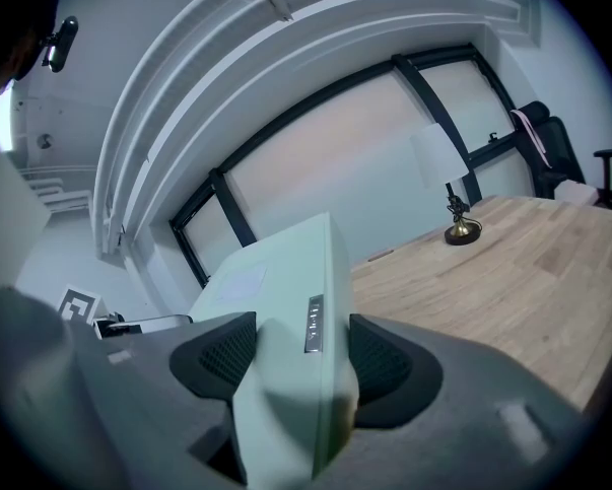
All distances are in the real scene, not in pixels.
Q: distance between pixel x=218, y=229 and pixel x=181, y=234?
Answer: 58.9 centimetres
At what distance from the camera does pixel x=218, y=229 appear?
Answer: 129.9 centimetres
Is the separation between pixel x=276, y=164 and the camera under 50 centimetres? Return a boolean.
Answer: False
Relative to pixel x=244, y=347, how far back does pixel x=336, y=119 sit?
Answer: 75.1 centimetres
Tell me the distance from the camera to pixel x=349, y=167.
Answer: 90.7 centimetres
